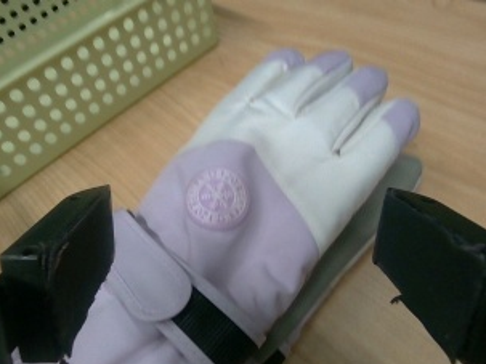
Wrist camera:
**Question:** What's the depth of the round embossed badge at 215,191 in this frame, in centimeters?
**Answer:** 15.5 centimeters

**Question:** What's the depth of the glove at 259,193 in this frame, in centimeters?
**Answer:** 16.0 centimeters

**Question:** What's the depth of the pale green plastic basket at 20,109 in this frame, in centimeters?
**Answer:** 26.0 centimeters

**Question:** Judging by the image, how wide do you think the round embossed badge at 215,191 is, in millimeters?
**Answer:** 27 millimeters

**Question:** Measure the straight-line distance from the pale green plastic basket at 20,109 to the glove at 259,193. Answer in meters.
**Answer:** 0.203 meters

